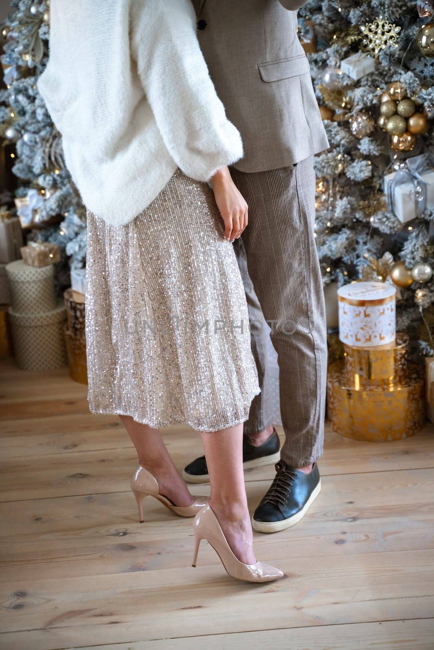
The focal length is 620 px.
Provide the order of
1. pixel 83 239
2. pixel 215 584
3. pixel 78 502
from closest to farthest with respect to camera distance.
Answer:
1. pixel 215 584
2. pixel 78 502
3. pixel 83 239

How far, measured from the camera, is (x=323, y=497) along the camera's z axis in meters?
1.45

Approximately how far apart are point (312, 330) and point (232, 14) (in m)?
0.64

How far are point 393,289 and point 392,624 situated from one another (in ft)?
2.84

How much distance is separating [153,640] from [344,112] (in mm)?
1411

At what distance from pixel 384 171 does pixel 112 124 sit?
1.03m

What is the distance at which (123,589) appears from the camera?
3.92 feet

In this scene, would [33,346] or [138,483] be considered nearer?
[138,483]

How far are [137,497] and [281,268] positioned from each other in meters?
0.59

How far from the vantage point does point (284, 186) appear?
3.99 feet

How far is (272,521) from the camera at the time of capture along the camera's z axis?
4.38 feet

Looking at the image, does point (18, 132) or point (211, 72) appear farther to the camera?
point (18, 132)

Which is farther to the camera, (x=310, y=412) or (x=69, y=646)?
(x=310, y=412)

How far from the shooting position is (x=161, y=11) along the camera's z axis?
92cm

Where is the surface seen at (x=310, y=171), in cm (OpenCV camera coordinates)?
(19, -32, 128)

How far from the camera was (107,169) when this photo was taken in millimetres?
1017

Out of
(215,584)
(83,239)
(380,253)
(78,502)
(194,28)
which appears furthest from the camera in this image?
(83,239)

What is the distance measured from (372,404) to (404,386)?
10 cm

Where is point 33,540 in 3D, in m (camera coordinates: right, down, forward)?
(-0.40, 0.47, 1.36)

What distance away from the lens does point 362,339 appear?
1.65 m

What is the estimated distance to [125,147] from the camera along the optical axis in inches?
39.6

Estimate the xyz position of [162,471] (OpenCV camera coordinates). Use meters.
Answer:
(-0.12, 0.32, 1.35)

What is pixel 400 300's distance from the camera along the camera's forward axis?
181 centimetres
